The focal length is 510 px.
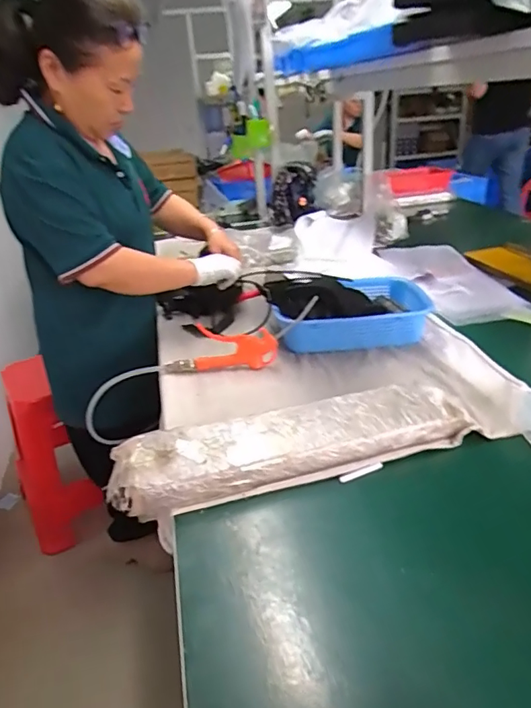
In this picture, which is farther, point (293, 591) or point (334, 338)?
point (334, 338)

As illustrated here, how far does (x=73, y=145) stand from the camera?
32.94 inches

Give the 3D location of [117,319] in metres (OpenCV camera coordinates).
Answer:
(-0.297, -0.069, 1.024)

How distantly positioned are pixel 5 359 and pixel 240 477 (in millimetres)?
1126

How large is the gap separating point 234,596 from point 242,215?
1.859 m

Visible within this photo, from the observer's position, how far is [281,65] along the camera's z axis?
1722 millimetres

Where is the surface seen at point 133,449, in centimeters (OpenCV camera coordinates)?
(-15.9, 11.6, 61.7)

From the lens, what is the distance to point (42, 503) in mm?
1547

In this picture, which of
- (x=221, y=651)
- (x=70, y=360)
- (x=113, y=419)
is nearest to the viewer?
(x=221, y=651)

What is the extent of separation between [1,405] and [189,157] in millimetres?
1604

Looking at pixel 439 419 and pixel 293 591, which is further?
pixel 439 419

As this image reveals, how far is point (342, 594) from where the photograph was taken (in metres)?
0.480

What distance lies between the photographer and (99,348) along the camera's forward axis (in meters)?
1.135

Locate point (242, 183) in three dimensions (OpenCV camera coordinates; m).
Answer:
(-0.101, -0.742, 2.219)

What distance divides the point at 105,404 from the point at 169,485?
42.8 centimetres

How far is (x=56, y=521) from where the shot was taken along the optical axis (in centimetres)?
150.5

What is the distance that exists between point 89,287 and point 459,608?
2.510ft

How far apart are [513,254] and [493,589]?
1.008 meters

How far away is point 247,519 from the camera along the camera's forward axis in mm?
577

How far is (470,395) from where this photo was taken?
776mm

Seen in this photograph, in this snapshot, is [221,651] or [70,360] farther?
[70,360]

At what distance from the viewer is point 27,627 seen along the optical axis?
132.3cm

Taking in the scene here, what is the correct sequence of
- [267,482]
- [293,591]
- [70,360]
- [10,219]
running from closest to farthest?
1. [293,591]
2. [267,482]
3. [10,219]
4. [70,360]
